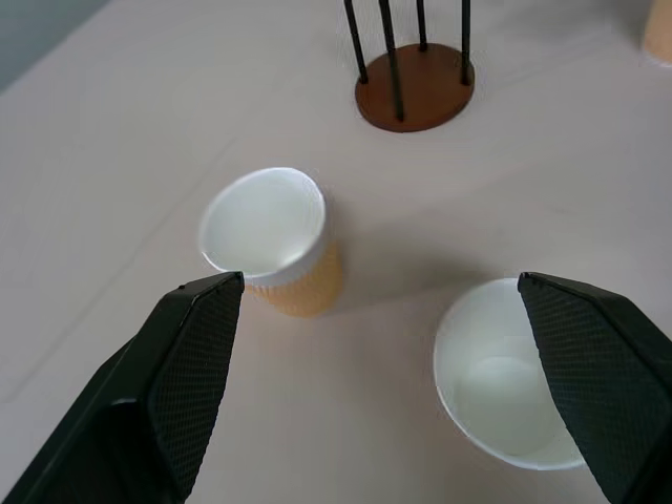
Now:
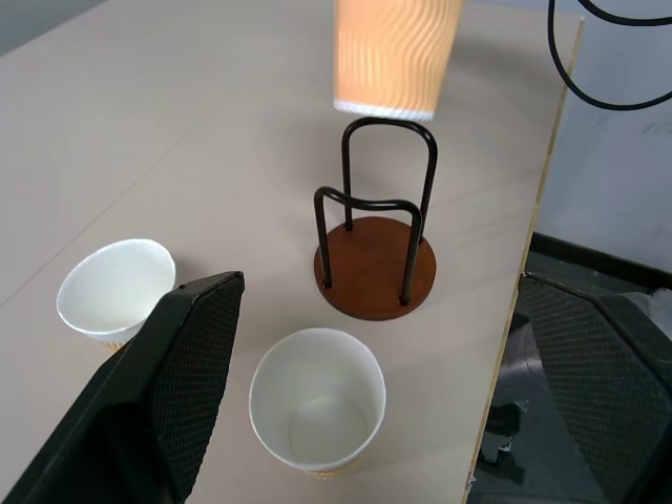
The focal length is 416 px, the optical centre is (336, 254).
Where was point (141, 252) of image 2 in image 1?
[279, 183]
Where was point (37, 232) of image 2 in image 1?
[171, 171]
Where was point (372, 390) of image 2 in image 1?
hidden
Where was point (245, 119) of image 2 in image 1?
[374, 29]
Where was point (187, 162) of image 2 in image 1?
[313, 85]
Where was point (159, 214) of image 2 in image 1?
[288, 145]
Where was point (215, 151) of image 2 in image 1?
[344, 70]
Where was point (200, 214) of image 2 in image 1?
[333, 142]
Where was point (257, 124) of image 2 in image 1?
hidden
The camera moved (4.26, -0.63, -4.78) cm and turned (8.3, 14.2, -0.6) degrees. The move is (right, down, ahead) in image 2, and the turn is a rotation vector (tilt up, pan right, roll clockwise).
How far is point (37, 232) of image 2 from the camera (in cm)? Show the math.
Match in image 1: (171, 171)
Lens distortion: small
With the camera's turn undone = (171, 171) rotated by (-8.3, -14.2, 0.6) degrees = (41, 223)
Shift in y = 223 − 232 = -9 px, too small to triangulate
Depth by eye ≈ 40.4 cm
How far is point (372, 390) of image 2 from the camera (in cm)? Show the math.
Match in image 1: hidden, so can't triangulate
Depth by eye ≈ 24.2 cm
